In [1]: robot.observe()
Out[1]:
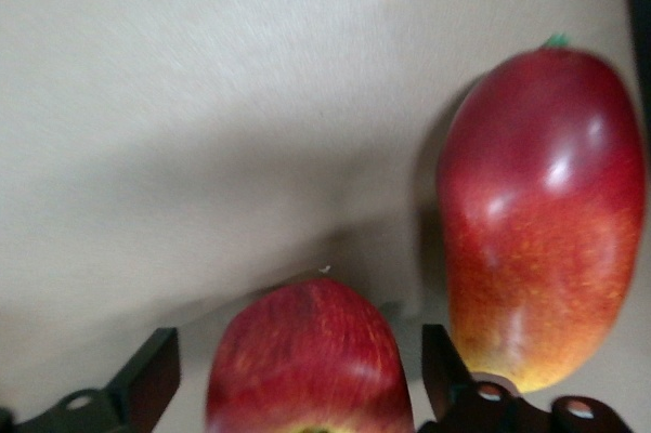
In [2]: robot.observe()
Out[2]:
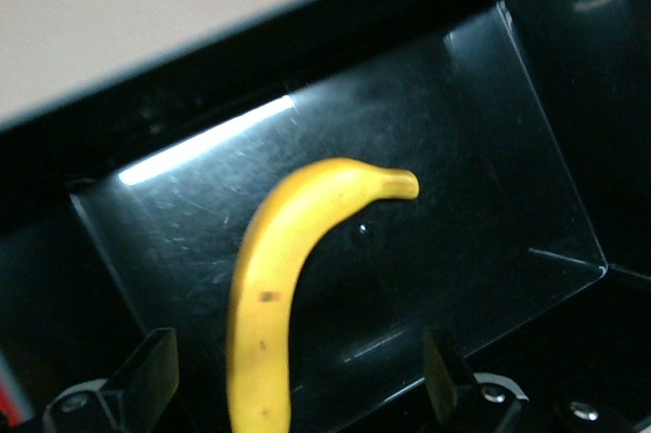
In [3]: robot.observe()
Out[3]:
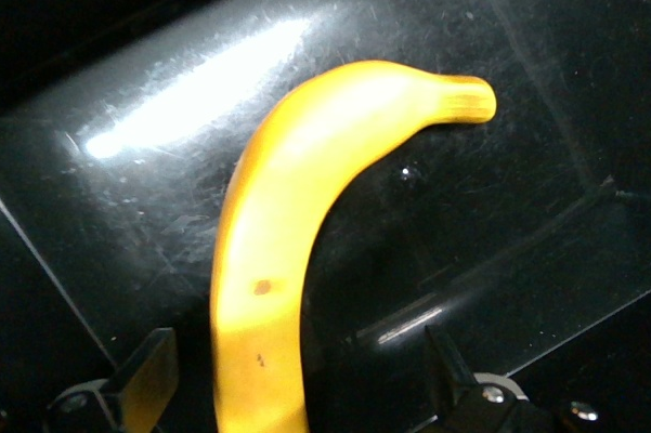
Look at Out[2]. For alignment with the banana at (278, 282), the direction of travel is left.
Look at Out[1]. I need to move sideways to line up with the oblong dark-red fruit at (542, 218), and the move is 7 centimeters to the right.
